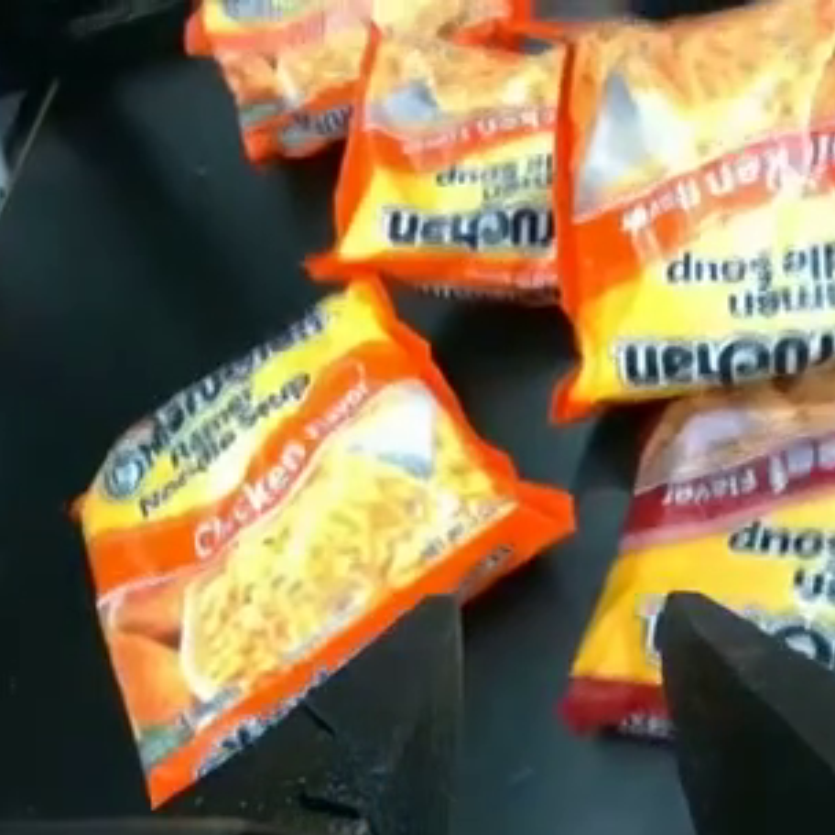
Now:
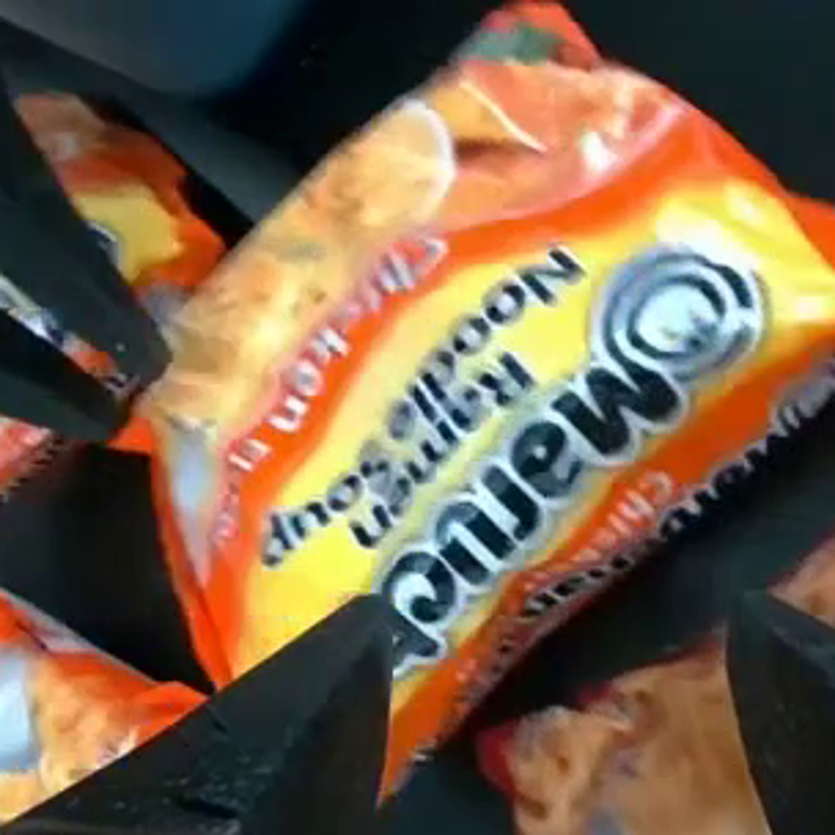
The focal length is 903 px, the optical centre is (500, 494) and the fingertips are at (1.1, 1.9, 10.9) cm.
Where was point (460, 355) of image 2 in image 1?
out of view
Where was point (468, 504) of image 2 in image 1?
out of view
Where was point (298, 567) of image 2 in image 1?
[740, 561]
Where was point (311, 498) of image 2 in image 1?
[786, 527]
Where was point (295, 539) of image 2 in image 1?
[756, 546]
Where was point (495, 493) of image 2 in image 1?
out of view
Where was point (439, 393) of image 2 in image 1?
out of view
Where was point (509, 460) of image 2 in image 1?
out of view
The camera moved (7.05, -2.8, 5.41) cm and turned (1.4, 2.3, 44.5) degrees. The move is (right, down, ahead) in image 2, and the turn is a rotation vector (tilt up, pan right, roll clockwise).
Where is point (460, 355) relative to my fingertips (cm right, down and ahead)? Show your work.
Match in image 1: out of view, so can't triangulate
Depth ~ 13.7 cm
Right of the camera = (x - centre x) * depth / focal length = (460 - 500) * 13.7 / 903 = -0.6 cm
Down from the camera = (y - centre y) * depth / focal length = (355 - 494) * 13.7 / 903 = -2.1 cm
Offset = (right, down, depth) - fingertips = (-0.6, -2.1, 13.7) - (1.1, 1.9, 10.9) = (-1.7, -4.0, 2.8) cm
Between the fingers? no
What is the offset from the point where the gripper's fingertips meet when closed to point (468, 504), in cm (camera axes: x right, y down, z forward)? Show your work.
Match in image 1: out of view, so can't triangulate
Depth ~ 13.4 cm
Right of the camera = (x - centre x) * depth / focal length = (468 - 500) * 13.4 / 903 = -0.5 cm
Down from the camera = (y - centre y) * depth / focal length = (504 - 494) * 13.4 / 903 = 0.1 cm
Offset = (right, down, depth) - fingertips = (-0.5, 0.1, 13.4) - (1.1, 1.9, 10.9) = (-1.6, -1.8, 2.5) cm
Between the fingers? no
